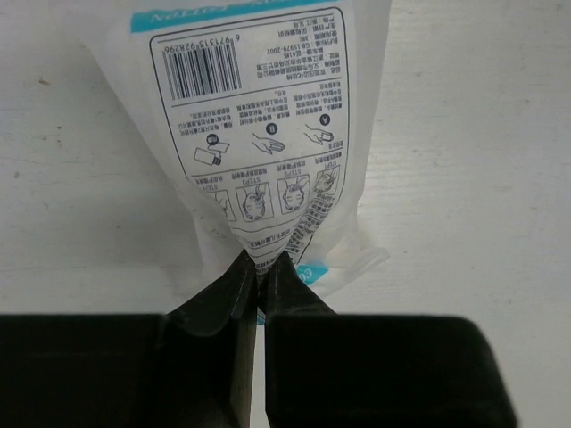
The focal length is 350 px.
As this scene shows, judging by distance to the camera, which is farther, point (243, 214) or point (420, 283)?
point (420, 283)

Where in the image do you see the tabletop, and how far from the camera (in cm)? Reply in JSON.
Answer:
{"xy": [473, 178], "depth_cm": 18.1}

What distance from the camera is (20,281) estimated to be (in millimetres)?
174

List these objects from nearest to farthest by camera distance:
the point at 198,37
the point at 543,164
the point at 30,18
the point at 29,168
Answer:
the point at 198,37
the point at 30,18
the point at 29,168
the point at 543,164

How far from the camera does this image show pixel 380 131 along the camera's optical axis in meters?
0.17

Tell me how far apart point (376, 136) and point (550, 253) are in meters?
0.14

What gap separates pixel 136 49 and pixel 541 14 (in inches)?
6.68

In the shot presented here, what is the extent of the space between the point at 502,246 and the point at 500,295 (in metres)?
0.04

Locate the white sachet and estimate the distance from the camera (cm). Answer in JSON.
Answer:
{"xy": [259, 116], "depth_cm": 10.6}

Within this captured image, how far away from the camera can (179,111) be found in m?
0.10

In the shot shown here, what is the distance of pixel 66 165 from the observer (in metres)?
0.15

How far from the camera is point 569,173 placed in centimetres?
18.6

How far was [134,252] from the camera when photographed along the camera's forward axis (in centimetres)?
17.5

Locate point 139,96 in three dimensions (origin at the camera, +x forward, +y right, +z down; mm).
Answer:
(103, -41, -36)

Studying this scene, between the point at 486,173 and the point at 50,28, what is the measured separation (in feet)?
0.68

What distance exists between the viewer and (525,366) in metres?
0.24

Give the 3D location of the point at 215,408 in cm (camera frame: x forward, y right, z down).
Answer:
(6.7, -1.2, 3.7)

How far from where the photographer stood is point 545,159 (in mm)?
181

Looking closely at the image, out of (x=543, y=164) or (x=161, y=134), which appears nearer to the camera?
(x=161, y=134)
